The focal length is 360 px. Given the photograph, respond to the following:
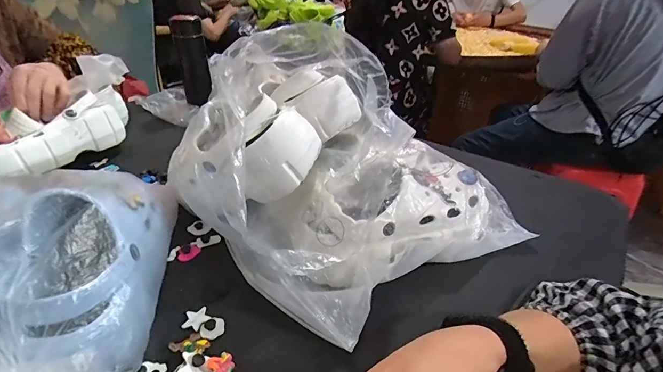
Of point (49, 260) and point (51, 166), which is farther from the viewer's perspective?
point (51, 166)

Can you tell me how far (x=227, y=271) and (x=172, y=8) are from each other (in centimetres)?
212.5

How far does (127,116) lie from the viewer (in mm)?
746

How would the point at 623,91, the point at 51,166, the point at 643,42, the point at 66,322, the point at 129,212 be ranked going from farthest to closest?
the point at 623,91 > the point at 643,42 > the point at 51,166 > the point at 129,212 > the point at 66,322

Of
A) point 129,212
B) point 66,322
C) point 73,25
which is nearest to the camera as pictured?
point 66,322

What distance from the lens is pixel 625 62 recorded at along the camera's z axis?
3.300 feet

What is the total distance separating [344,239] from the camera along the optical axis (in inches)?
14.25

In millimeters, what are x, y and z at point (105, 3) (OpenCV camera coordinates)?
(-736, -595, 1180)

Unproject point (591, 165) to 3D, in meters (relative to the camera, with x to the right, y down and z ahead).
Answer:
(0.919, -0.073, 1.275)

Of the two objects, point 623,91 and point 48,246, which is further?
point 623,91

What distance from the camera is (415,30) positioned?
1.31m

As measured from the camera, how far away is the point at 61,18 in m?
1.09

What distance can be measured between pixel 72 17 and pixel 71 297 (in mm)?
1194

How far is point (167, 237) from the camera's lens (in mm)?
426

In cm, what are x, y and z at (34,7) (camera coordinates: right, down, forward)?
(-84.7, -50.9, 103.5)

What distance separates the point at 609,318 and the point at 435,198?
19.5cm

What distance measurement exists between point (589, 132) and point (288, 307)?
3.772ft

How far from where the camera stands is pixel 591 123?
1151mm

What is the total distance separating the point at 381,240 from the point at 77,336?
0.897 feet

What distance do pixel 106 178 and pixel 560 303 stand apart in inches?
17.79

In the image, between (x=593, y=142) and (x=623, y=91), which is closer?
(x=593, y=142)

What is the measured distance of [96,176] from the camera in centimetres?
39.9

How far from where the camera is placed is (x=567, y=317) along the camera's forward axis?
25.8 cm
